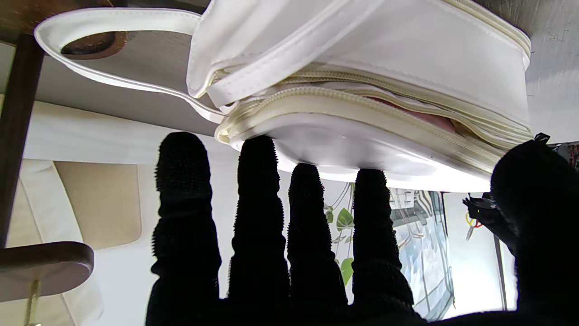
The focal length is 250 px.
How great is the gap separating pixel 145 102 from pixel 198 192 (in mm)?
291

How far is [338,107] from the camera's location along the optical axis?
0.106 meters

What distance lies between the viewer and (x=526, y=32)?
178 mm

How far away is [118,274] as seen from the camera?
0.343 m

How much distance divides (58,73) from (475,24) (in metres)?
0.350

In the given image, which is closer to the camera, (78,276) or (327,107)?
(327,107)

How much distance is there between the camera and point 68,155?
0.325 meters

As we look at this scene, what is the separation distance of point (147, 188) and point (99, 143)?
9.0 centimetres

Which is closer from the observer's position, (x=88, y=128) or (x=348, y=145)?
(x=348, y=145)

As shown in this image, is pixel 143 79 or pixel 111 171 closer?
pixel 143 79

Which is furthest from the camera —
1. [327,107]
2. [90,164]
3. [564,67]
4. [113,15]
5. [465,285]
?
[465,285]

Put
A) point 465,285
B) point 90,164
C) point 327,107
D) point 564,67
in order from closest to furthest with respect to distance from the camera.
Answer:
point 327,107 → point 564,67 → point 90,164 → point 465,285

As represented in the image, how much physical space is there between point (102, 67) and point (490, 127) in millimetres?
307

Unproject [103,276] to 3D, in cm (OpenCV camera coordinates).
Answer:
(-25.9, 15.6, 33.1)

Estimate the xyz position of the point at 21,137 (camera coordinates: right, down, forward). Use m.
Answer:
(-0.188, -0.016, 0.166)

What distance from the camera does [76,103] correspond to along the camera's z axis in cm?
31.7

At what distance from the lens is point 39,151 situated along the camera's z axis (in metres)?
0.304

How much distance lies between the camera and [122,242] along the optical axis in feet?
1.160

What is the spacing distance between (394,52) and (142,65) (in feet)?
0.717

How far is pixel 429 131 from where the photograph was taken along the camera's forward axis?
114 millimetres

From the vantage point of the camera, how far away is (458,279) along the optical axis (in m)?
2.445

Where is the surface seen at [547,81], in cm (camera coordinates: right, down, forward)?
(26.5, -8.3, 25.4)
